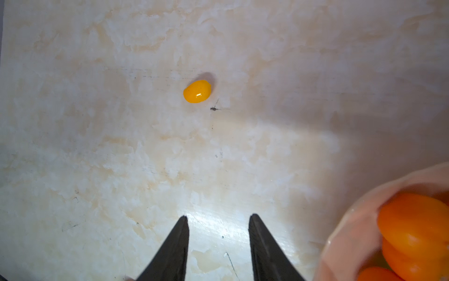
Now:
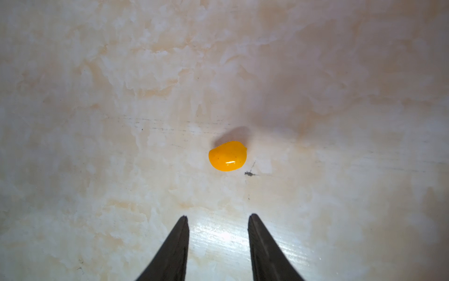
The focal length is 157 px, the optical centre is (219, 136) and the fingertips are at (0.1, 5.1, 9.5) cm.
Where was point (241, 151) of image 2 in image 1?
[207, 87]
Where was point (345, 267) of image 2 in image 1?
[278, 176]
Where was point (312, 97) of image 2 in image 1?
[261, 49]
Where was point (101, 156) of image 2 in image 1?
[100, 101]
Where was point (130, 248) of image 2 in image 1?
[118, 176]
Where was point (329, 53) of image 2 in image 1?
[274, 15]
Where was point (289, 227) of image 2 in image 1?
[240, 147]
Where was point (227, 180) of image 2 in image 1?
[197, 114]
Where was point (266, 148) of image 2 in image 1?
[227, 88]
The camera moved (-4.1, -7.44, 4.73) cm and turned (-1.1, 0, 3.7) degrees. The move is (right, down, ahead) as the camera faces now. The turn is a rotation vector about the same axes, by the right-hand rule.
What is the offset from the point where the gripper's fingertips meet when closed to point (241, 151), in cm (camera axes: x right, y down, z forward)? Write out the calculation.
In image 1: (207, 87)
Lens distortion: small, but non-square pixels can throw off triangulation
Depth ≈ 14.8 cm
Right of the camera = (x - centre x) * depth / focal length = (241 - 219) * 14.8 / 157 = 2.1 cm
Down from the camera = (y - centre y) * depth / focal length = (151 - 136) * 14.8 / 157 = 1.4 cm
Offset = (right, down, depth) - fingertips = (2.1, 1.4, 14.8) - (0.1, 5.1, 9.5) = (2.0, -3.7, 5.3) cm
Between the fingers? no
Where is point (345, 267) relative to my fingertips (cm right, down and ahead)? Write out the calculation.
In image 1: (278, 176)
Lens distortion: small
With the camera's turn undone = (278, 176) rotated by (1.1, 0, -3.7) degrees = (280, 169)
Parallax in y = 169 - 267 = -98 px
Pixels from centre = 169 - 136 = 33 px
Depth = (focal length * move down - pixels from centre * move ahead) / parallax = (157 * (-7.44) - 33 * 4.73) / (-98) = (-1168.08 - 156.09) / (-98) = -1324.17 / (-98) = 13.5 cm
Right of the camera ≈ 10.9 cm
Down from the camera ≈ 10.5 cm
Offset = (right, down, depth) - fingertips = (10.9, 10.5, 13.5) - (0.1, 5.1, 9.5) = (10.8, 5.4, 4.0) cm
Between the fingers? no
